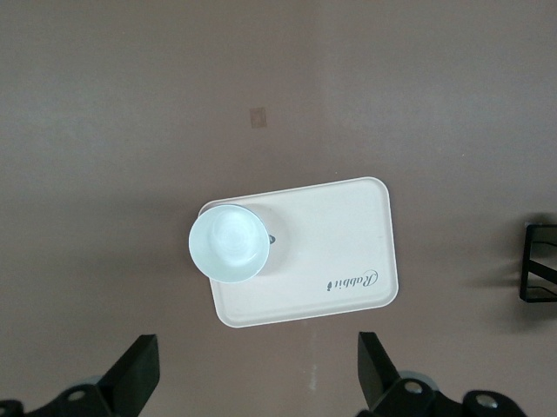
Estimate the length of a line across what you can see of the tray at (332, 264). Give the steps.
True size: about 22.2 cm
Opposite edges: (292, 188), (310, 317)
Size in pixels = sqrt((310 - 292)^2 + (317 - 188)^2) = 130 px
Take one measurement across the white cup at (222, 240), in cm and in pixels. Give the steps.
True size: about 11.8 cm
Opposite edges: (192, 225), (265, 262)
Size in pixels = sqrt((265 - 192)^2 + (262 - 225)^2) = 82 px
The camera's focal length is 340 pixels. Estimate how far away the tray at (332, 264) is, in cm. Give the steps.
Depth = focal length * true size / size in pixels = 340 * 22.2 / 130 = 58.1 cm
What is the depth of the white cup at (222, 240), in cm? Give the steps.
Depth = focal length * true size / size in pixels = 340 * 11.8 / 82 = 48.9 cm
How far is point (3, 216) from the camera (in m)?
0.55
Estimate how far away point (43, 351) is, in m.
0.59
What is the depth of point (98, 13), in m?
0.49
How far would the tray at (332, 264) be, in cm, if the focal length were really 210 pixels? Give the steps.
Depth = focal length * true size / size in pixels = 210 * 22.2 / 130 = 35.9 cm
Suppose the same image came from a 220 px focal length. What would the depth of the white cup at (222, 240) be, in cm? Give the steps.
Depth = focal length * true size / size in pixels = 220 * 11.8 / 82 = 31.7 cm
